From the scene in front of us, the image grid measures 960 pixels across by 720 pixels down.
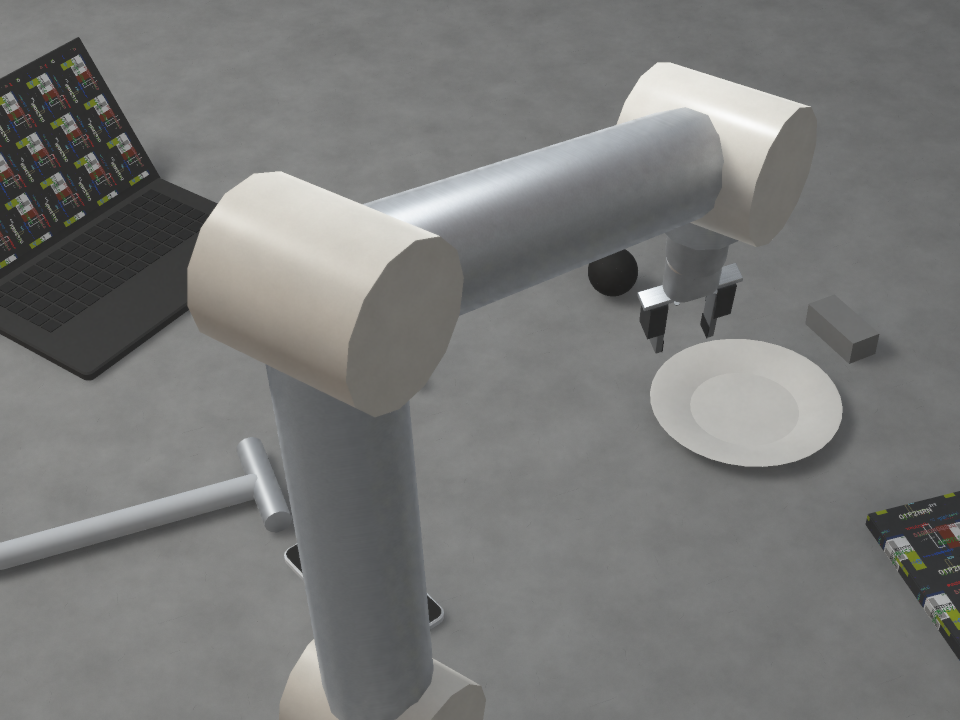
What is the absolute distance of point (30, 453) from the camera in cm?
149.1

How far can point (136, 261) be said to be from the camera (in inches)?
67.58

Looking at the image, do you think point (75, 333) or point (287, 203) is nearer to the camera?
point (287, 203)

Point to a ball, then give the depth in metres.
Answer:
[613, 273], 1.632 metres

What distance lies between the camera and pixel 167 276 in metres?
1.693

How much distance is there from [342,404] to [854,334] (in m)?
0.880

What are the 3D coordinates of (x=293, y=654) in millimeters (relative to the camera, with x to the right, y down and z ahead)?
(-164, 259, 1292)

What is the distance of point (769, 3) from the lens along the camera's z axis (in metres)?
2.204

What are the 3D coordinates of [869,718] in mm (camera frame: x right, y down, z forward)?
(326, 300, 1232)

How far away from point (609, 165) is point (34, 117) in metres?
1.017

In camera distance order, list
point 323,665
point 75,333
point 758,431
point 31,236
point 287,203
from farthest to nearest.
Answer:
point 31,236, point 75,333, point 758,431, point 323,665, point 287,203

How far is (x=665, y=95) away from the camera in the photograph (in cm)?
104.6

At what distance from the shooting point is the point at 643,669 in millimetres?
1274

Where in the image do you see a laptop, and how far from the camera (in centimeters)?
(85, 220), 177.5 centimeters

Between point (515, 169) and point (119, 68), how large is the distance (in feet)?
4.360

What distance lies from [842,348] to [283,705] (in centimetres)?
77.7

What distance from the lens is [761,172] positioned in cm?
100.7

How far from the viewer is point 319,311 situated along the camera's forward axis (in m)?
0.766

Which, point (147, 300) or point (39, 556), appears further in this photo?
point (147, 300)
